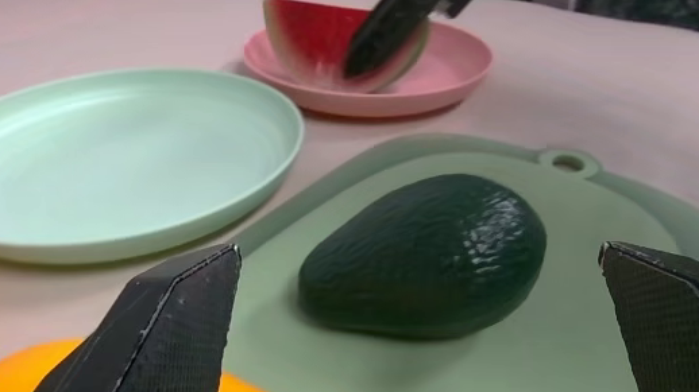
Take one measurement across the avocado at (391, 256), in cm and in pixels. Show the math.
Actual size ≈ 8.3 cm
Edges: (308, 256), (543, 256)
Size in the image = 543 - 308 = 235 px
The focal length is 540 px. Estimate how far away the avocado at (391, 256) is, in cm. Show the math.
Distance = focal length * actual size / size in the image = 540 * 8.3 / 235 = 19.1 cm
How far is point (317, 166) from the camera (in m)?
0.30
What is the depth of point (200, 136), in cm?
32.0
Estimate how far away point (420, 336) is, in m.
0.20
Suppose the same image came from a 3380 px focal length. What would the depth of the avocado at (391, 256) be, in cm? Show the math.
Distance = focal length * actual size / size in the image = 3380 * 8.3 / 235 = 119.4 cm
